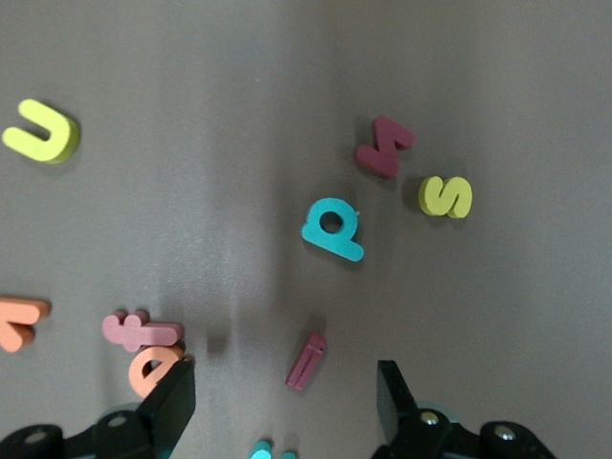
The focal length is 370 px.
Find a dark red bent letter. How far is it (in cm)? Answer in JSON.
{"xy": [384, 145], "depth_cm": 17.8}
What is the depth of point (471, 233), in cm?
19.0
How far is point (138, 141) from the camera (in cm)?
17.3
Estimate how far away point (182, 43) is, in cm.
17.5
